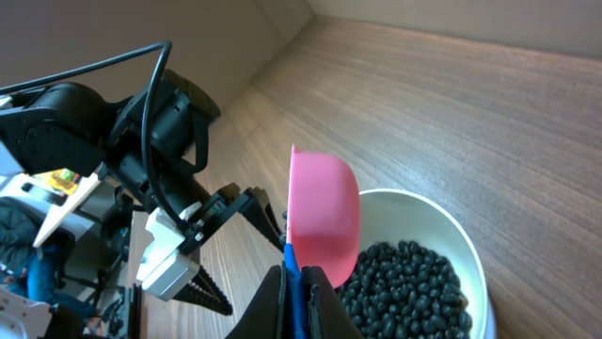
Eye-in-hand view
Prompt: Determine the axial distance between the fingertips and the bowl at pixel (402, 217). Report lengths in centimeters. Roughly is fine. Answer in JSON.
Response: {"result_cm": 16}

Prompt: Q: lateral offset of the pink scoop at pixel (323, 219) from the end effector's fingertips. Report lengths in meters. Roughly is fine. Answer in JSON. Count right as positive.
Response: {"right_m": 0.01}

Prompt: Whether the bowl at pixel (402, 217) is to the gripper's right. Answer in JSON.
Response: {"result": true}

